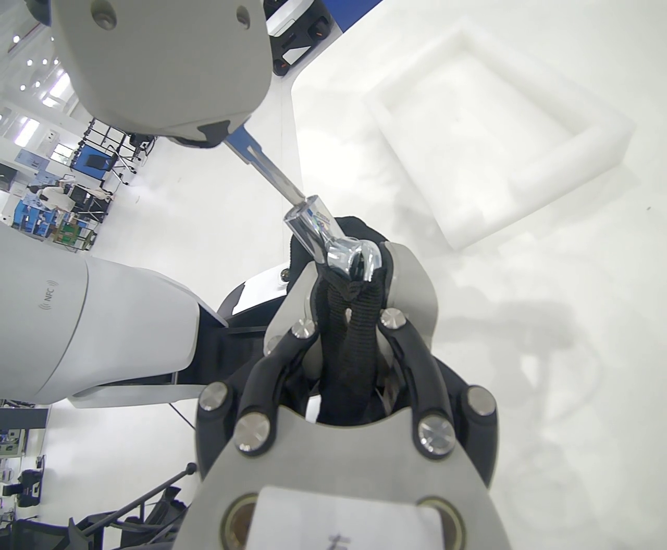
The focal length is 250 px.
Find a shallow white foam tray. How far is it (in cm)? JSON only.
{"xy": [500, 136], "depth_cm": 25.6}
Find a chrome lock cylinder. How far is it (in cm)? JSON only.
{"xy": [313, 224], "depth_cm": 9.9}
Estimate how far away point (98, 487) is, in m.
1.81
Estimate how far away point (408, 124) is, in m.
0.32
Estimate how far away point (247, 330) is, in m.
0.82
